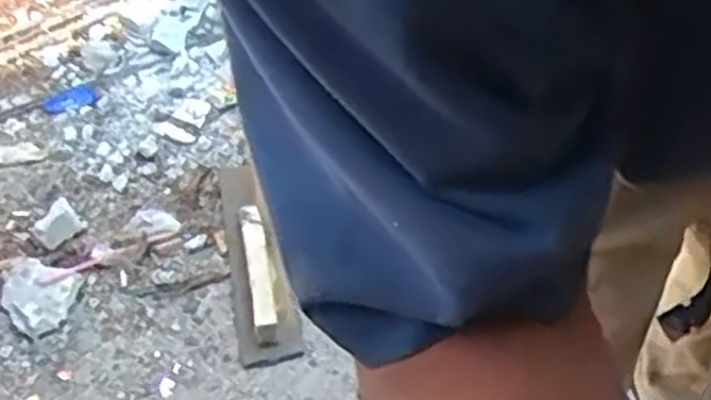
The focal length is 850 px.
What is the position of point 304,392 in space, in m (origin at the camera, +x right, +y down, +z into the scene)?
(-0.077, 0.291, 1.287)

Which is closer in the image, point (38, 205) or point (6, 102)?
point (38, 205)

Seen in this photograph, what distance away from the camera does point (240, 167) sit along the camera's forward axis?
5.160ft

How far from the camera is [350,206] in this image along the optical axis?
280mm

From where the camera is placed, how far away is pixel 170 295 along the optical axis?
1398mm

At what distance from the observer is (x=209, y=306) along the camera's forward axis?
138.0cm

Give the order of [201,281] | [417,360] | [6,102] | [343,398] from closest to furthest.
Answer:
1. [417,360]
2. [343,398]
3. [201,281]
4. [6,102]

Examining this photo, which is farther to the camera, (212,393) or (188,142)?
(188,142)

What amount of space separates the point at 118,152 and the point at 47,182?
0.475 feet

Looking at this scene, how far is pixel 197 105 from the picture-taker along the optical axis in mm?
1736

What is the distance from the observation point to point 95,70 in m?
1.84

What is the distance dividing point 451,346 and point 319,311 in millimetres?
47

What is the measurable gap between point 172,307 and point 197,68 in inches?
24.78

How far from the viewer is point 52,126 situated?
1.72m

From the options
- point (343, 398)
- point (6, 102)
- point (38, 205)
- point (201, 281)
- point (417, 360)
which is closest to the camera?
point (417, 360)

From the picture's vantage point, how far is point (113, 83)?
182.4 cm

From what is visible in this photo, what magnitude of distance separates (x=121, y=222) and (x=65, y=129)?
0.32m

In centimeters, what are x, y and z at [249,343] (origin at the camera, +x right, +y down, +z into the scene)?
(-16.4, 22.0, 130.7)

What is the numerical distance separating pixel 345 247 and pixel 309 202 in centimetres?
2.1

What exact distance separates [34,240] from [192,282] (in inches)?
12.55

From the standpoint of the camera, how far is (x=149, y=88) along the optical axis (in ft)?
5.86

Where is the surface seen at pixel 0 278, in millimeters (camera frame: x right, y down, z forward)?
(-602, 133, 1443)

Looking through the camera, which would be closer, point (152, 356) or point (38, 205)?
point (152, 356)
